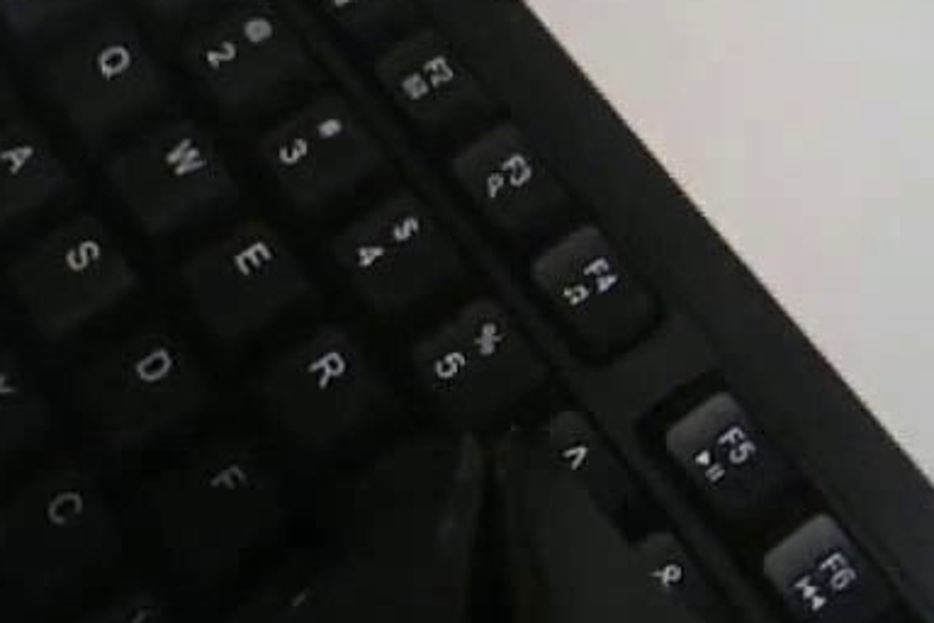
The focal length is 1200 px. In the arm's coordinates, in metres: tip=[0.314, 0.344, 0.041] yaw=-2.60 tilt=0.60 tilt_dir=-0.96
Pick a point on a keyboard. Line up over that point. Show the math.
Keyboard: pixel (171, 183)
Where the gripper would land: (487, 573)
Gap right in the image ≈ -0.046 m
Gap up in the image ≈ 0.053 m
Image right, in the arm's axes = (cos(yaw), sin(yaw)) = (cos(-2.60), sin(-2.60)) = (-0.857, -0.516)
Image up, in the arm's axes = (-sin(yaw), cos(yaw)) = (0.516, -0.857)
Move = gap right × image right + gap up × image up = -0.046 × (-0.857, -0.516) + 0.053 × (0.516, -0.857) = (0.067, -0.022) m
Goal = tip + move = (0.314, 0.344) + (0.067, -0.022) = (0.381, 0.322) m
Length of the move = √(0.067² + (-0.022)²) = 0.071 m
Lined up already (within 0.02 m)? 0.071 ≥ 0.02, so no
